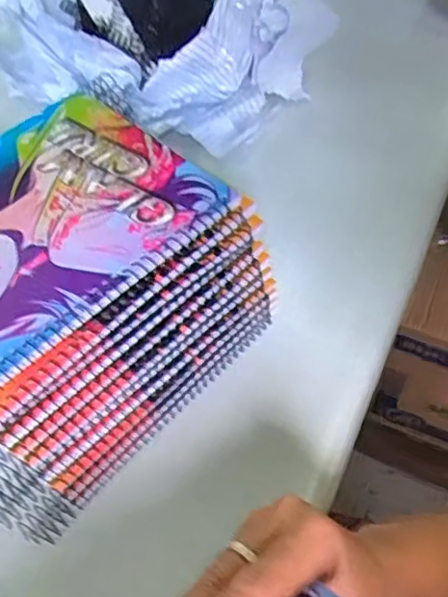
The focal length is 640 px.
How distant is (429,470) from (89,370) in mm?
962

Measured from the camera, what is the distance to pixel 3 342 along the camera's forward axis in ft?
1.021

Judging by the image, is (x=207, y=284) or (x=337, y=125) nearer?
(x=207, y=284)

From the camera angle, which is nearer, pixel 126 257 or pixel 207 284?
pixel 126 257

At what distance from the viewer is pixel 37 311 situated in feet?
1.055

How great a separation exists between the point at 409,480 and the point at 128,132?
103.4 centimetres

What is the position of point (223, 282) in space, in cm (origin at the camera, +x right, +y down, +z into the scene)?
(0.0, -0.9, 39.5)

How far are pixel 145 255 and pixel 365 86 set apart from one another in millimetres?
386

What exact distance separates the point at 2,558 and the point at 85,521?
51mm

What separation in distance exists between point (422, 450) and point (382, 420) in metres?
0.094

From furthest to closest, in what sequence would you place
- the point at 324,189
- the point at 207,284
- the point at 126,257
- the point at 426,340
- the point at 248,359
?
1. the point at 426,340
2. the point at 324,189
3. the point at 248,359
4. the point at 207,284
5. the point at 126,257

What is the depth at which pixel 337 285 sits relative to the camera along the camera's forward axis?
505 mm

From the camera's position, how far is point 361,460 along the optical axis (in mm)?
1253

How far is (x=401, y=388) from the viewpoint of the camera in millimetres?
1001

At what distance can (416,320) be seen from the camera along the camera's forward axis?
0.872 m

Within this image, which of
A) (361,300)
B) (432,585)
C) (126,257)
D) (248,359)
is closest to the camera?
(432,585)

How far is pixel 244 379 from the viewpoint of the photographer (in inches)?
16.99

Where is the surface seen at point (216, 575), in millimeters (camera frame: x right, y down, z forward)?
(-3, 114, 257)

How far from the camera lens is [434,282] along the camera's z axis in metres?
0.893

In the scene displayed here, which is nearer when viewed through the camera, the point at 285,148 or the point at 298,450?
the point at 298,450

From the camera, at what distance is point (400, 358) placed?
37.04 inches

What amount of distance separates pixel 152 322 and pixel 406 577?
18.6 centimetres

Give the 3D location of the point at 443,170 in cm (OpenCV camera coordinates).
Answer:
(20.1, -11.5, 58.5)
